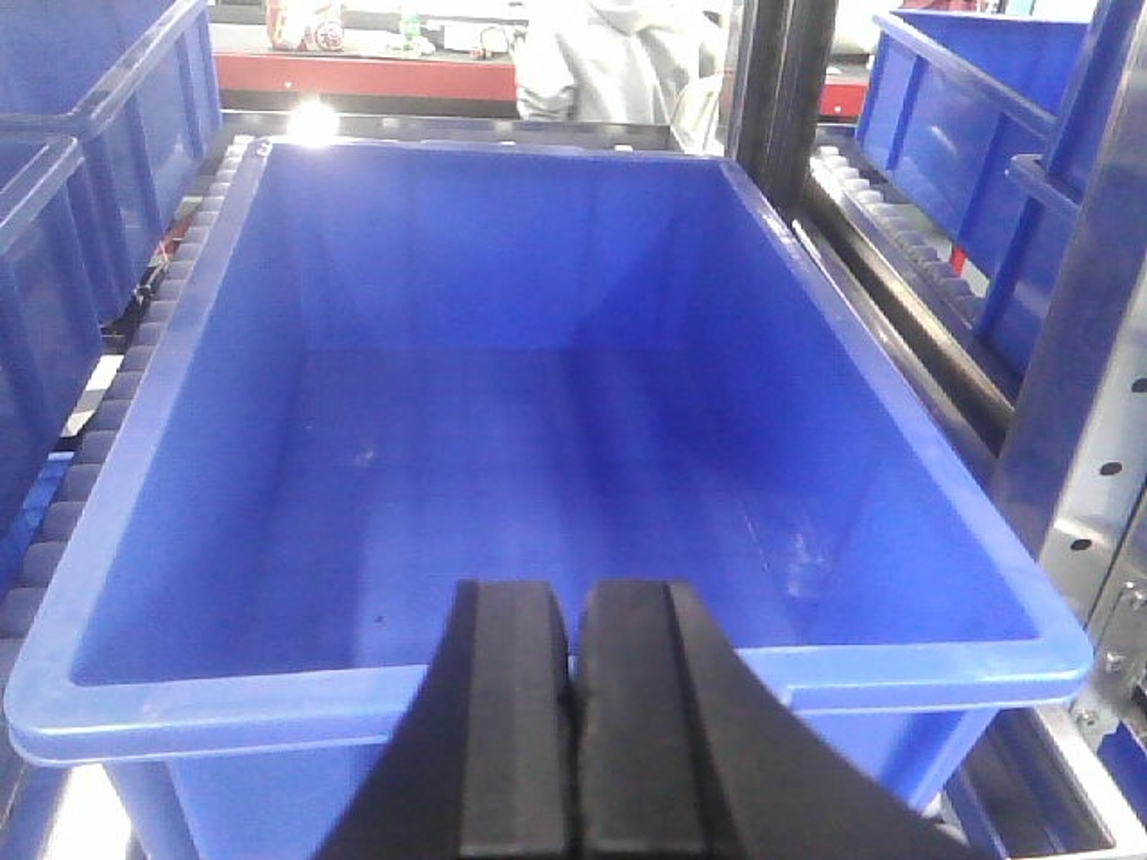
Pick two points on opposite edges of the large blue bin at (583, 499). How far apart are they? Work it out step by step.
Actual size ≈ 35.2 cm
Edges: (90, 499), (986, 499)
Apparent size = 986 − 90 = 896 px
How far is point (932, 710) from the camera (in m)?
0.305
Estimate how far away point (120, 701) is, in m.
0.264
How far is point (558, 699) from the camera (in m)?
0.088
